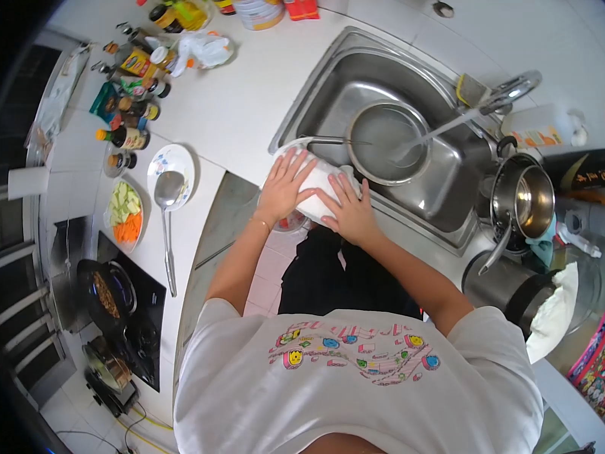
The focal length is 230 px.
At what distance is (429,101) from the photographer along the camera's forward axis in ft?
1.819

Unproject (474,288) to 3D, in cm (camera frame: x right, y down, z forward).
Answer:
(44.2, 16.0, 46.5)

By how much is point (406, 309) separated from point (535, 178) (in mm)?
553

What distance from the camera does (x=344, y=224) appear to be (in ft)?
1.668

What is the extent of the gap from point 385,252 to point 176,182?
548 mm

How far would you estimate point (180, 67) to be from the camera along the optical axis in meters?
0.381

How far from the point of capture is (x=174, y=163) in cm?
55.1

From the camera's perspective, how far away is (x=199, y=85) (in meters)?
0.550

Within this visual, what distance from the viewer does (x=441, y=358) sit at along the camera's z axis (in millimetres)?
190

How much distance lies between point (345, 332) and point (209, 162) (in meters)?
0.504

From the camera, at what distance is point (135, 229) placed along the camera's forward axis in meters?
0.565

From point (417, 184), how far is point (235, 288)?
0.738m

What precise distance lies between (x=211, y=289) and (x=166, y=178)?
367 millimetres

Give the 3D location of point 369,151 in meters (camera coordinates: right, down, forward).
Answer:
(0.198, -0.231, 0.654)

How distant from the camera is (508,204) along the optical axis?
416 millimetres

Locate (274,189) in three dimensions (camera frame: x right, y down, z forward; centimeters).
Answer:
(-6.2, -8.3, 50.9)

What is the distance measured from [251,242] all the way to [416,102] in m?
0.627

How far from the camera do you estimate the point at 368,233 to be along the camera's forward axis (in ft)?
1.520
